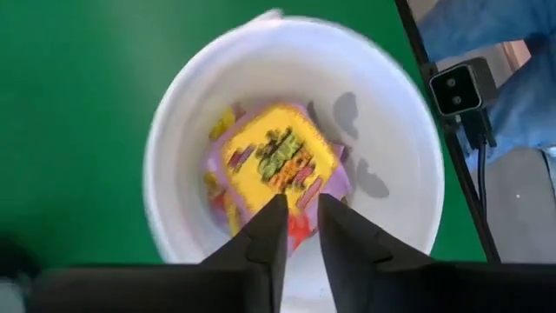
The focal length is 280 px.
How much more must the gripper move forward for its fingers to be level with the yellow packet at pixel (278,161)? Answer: About 0.068 metres, forward only.
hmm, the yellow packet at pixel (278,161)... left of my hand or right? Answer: Left, as far as I can tell.
